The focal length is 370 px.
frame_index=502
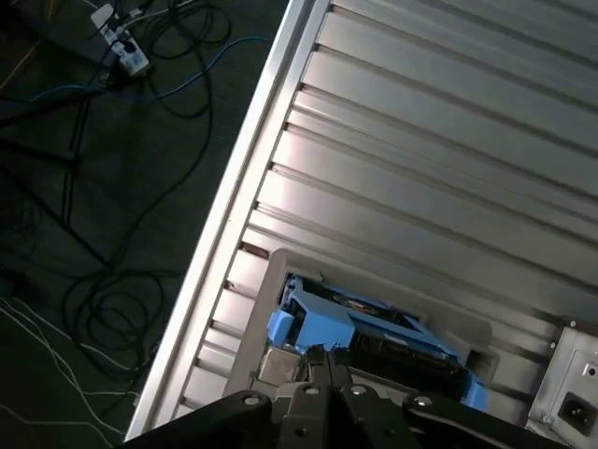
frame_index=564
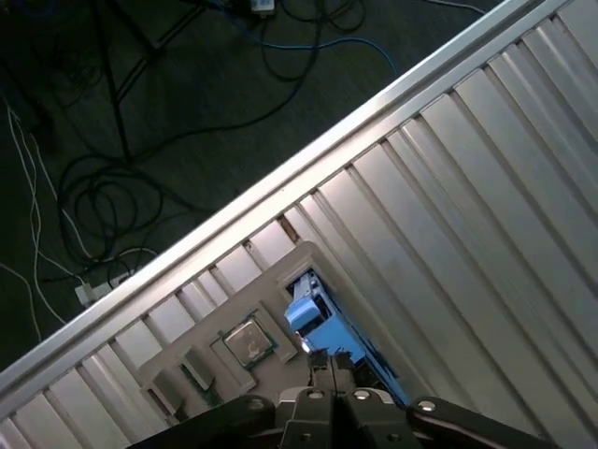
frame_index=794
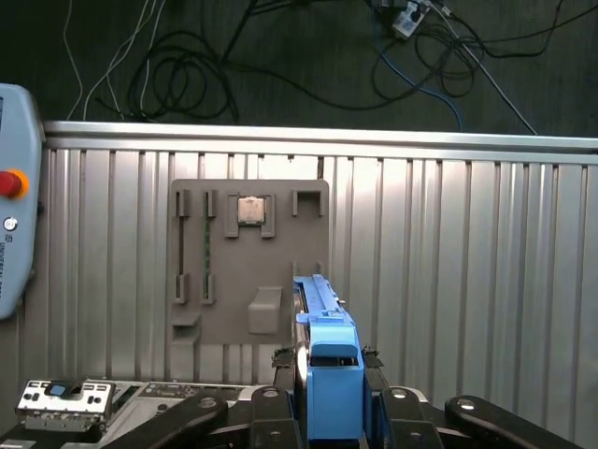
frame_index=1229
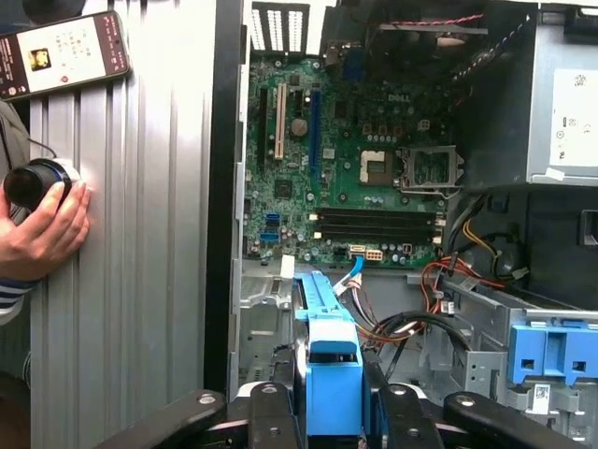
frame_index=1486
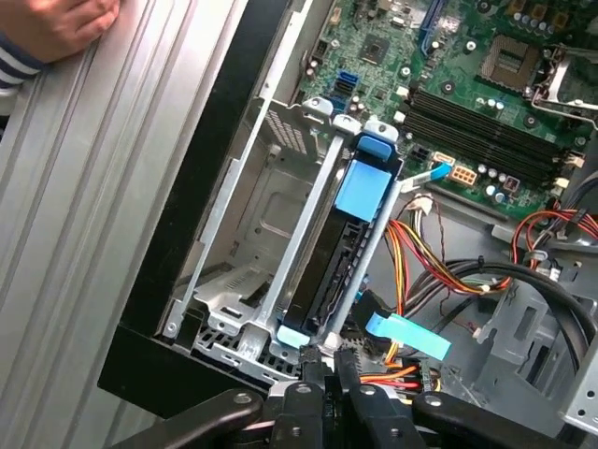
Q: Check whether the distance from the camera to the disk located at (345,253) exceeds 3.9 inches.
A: Yes
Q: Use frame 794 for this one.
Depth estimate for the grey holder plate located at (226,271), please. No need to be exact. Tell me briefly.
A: That's 19 inches.
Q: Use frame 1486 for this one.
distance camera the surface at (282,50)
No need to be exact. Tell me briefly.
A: The depth is 7 inches.
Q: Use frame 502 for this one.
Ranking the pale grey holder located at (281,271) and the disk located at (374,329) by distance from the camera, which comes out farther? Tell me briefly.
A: The pale grey holder is the farther one.
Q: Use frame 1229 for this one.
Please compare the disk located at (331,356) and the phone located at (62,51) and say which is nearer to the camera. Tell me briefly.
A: The disk is nearer the lens.
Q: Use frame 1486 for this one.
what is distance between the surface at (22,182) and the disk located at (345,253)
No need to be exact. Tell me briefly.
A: Approximately 14 inches.
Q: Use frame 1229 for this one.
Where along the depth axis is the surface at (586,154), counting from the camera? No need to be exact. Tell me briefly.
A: Estimated at 12 inches.
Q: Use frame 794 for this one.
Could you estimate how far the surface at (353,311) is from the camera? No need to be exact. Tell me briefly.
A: About 20 inches from the camera.
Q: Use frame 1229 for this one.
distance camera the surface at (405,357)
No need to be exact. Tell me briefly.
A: It's roughly 18 inches from the lens.
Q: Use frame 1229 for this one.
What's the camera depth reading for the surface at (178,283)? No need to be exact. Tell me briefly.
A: The depth is 18 inches.
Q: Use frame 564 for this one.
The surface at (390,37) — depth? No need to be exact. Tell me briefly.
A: About 44 inches.
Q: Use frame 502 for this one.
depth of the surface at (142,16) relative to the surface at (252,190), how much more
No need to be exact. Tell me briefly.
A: Just about 30 inches.
